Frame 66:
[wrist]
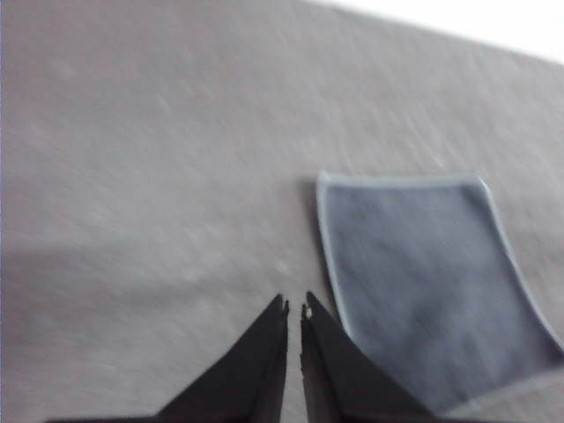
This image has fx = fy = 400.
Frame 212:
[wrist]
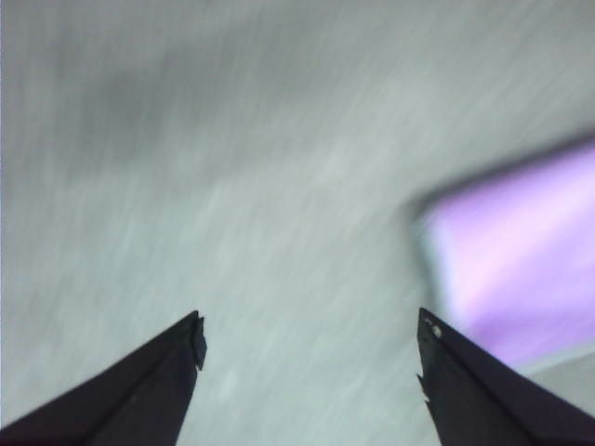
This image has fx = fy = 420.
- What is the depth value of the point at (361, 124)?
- 22.3 centimetres
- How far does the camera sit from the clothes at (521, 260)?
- 22.5 centimetres
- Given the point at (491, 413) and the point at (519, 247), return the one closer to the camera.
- the point at (491, 413)
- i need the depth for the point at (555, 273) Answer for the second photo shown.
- 22.9 centimetres
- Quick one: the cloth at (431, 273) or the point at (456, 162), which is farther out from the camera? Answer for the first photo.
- the point at (456, 162)
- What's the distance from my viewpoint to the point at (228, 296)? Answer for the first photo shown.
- 30.8 centimetres
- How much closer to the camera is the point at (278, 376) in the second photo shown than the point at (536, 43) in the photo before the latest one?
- 55.1 centimetres
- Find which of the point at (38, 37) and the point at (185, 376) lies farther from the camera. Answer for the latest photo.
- the point at (38, 37)
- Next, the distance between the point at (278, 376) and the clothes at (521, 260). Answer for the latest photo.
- 15.3 centimetres
